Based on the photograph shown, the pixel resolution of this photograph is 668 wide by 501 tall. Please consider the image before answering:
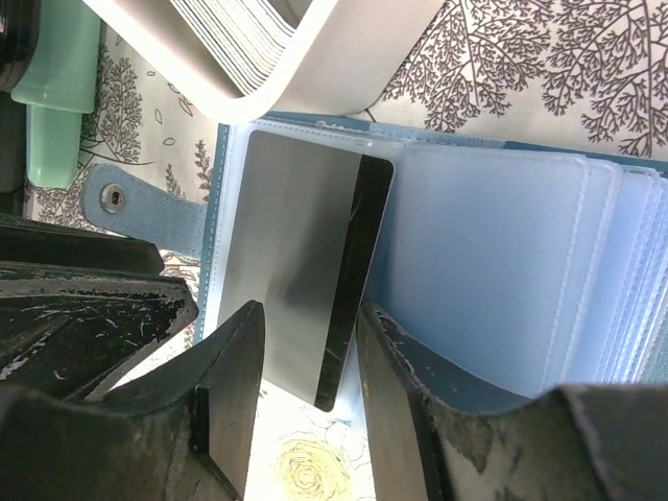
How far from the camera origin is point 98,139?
20.5 centimetres

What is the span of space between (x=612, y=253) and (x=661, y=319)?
0.081 ft

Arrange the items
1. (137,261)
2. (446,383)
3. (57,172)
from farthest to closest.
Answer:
(57,172) → (137,261) → (446,383)

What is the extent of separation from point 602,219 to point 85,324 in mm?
132

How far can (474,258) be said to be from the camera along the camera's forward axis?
123mm

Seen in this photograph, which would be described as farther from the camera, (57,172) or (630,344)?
(57,172)

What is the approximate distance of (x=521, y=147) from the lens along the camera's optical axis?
13.0 centimetres

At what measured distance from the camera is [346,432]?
164 mm

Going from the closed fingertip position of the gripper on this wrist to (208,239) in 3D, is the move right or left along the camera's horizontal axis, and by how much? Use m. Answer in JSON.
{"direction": "left", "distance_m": 0.043}

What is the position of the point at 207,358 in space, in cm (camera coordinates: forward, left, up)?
(9.4, 2.7, -2.3)

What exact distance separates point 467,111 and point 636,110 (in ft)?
0.14

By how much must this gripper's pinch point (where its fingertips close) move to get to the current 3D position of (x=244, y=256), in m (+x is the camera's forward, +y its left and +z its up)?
(0.014, 0.024, 0.018)

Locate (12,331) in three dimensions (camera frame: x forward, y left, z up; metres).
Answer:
(0.107, 0.080, -0.020)

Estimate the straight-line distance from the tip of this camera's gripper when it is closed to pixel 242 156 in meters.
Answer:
0.06

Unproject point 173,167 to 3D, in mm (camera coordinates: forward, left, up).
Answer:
(187, 68, 35)

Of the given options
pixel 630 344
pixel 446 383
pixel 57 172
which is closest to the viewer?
pixel 446 383

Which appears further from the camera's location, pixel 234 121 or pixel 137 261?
pixel 137 261

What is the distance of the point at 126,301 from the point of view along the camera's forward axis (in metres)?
0.12

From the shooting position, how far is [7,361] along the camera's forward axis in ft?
0.35

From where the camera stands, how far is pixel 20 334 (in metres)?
0.11

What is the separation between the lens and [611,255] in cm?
10.7

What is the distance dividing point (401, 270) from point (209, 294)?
0.268 feet

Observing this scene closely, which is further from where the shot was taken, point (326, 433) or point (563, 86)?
point (326, 433)

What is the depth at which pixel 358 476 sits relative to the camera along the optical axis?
164mm

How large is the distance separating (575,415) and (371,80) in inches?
4.52

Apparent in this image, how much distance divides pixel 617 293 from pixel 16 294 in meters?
0.14

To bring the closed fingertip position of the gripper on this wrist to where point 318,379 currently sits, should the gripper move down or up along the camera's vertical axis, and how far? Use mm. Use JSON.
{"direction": "down", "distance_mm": 24}
